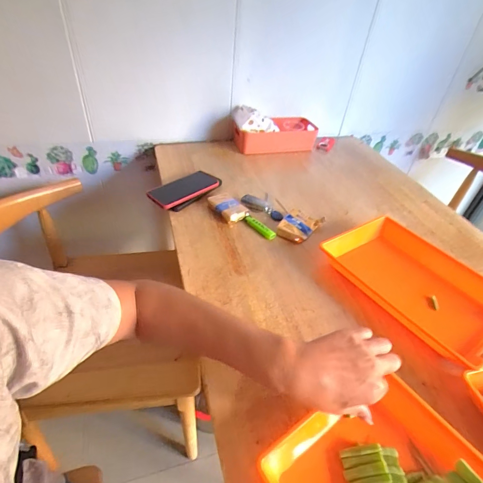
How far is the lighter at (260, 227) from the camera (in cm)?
65.7
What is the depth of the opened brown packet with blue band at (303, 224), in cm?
66.7
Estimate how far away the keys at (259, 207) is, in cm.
70.1
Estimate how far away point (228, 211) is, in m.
0.67
